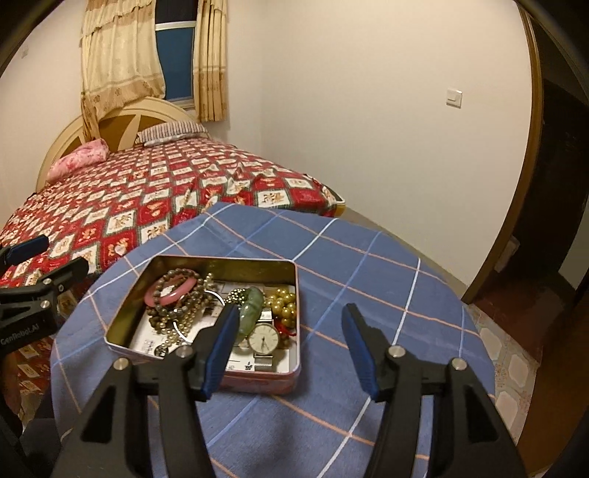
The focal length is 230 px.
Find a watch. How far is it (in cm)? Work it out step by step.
Position in the image: (264, 337)
Edge pixels: (247, 340), (279, 340)
Apparent span = 279 - 247 = 32 px
Real span ~ 3.1 cm
Depth = focal length * real span / apparent span = 230 * 3.1 / 32 = 22.3 cm
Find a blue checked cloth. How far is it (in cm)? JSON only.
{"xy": [317, 430], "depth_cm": 15.4}
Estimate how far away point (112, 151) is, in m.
1.500
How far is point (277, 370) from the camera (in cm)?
20.3
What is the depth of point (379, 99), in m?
1.086
